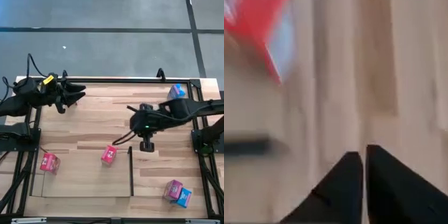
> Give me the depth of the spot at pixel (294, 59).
37.4 cm
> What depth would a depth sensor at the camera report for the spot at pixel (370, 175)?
8.6 cm
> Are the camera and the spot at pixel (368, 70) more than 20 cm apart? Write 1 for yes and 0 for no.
1
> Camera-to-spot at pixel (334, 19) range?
38.3 cm
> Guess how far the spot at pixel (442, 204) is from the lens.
6.8 cm
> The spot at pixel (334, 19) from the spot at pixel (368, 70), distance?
6.8 cm
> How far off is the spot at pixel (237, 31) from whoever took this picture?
20.4 cm
